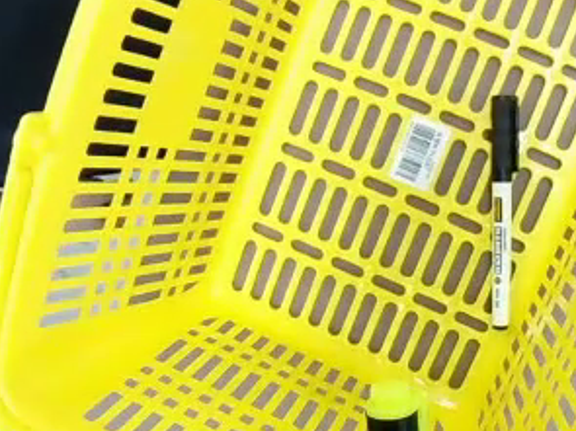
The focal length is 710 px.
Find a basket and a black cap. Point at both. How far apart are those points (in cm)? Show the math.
Basket: at (245, 235), depth ≈ 44.1 cm
Black cap: at (504, 108), depth ≈ 38.0 cm
Difference in the image plane ≈ 16.7 cm
Depth difference = 44.1 − 38.0 = 6.1 cm
Distance = √(difference in the image plane² + depth difference²) = √(16.7² + 6.1²) = 17.8 cm
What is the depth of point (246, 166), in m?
0.425
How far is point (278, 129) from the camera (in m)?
0.421
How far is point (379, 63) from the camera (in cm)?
39.9
